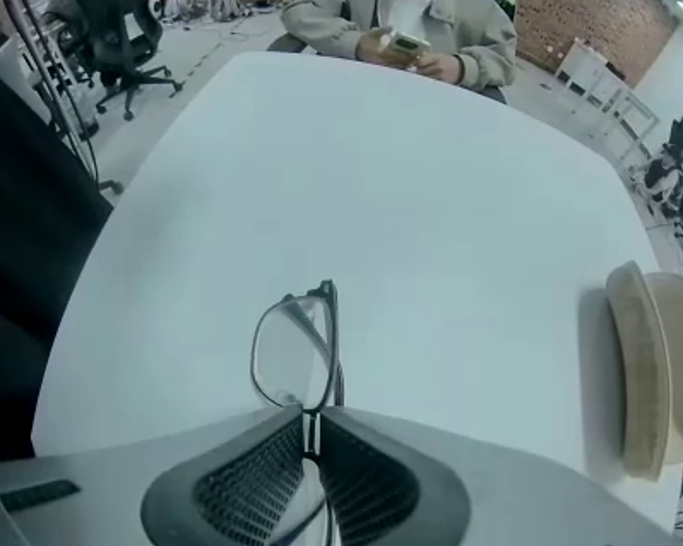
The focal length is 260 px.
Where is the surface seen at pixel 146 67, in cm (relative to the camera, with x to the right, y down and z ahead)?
(-178.9, -200.2, 167.5)

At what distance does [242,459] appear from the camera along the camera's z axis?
62 millimetres

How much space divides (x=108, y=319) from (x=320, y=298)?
0.131 m

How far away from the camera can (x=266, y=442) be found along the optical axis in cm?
7.4

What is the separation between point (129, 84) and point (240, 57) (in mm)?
2221

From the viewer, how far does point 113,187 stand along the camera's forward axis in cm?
107.5

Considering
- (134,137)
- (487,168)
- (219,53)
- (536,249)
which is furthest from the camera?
(219,53)

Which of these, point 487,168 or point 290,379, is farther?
point 487,168

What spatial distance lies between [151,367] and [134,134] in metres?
1.963

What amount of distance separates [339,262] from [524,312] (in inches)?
5.34

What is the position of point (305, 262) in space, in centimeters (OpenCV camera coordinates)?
(-2.1, -0.6, 15.4)

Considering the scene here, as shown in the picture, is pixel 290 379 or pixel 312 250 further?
pixel 312 250

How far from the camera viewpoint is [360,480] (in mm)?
74

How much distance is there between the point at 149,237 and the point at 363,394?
166mm

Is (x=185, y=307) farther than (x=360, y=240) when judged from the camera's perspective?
No

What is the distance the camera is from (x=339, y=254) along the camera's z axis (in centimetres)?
16.0

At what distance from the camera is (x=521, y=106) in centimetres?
218.5

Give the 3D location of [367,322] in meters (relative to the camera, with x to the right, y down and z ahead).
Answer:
(0.015, 0.028, 0.144)

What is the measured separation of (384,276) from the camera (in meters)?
0.158

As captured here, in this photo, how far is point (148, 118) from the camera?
134.9 cm

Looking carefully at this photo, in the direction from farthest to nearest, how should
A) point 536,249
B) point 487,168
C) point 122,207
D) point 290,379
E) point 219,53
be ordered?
point 219,53
point 487,168
point 536,249
point 122,207
point 290,379

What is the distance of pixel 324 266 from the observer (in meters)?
0.155

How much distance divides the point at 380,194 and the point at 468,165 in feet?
0.340
